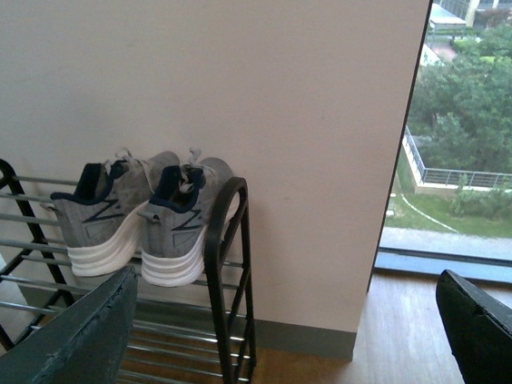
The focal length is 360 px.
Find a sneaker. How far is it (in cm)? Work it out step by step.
Location: (99, 220)
Edges: (109, 163), (136, 248)
Span in pixels = sqrt((136 - 109)^2 + (248 - 163)^2) = 89 px
Actual span ≈ 10.9 cm
Depth = focal length * actual span / span in pixels = 360 * 10.9 / 89 = 44.1 cm
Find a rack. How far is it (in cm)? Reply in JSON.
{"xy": [194, 360], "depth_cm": 91.8}
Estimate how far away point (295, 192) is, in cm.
64.6
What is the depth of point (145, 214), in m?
0.40
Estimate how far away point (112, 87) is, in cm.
59.2
